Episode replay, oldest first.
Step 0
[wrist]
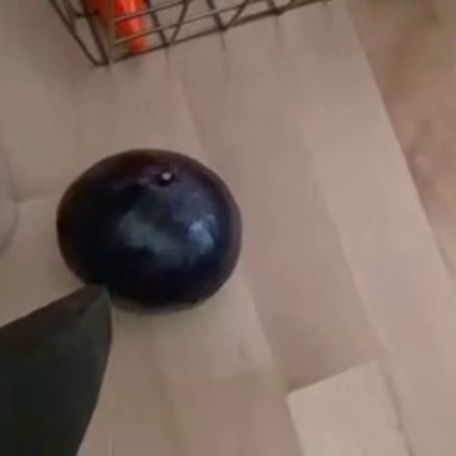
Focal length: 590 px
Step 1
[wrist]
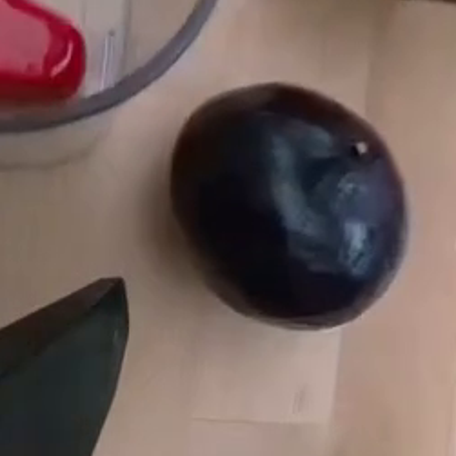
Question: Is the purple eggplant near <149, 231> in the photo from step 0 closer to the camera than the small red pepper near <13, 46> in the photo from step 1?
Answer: no

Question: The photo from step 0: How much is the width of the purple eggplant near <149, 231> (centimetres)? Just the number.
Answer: 6.7

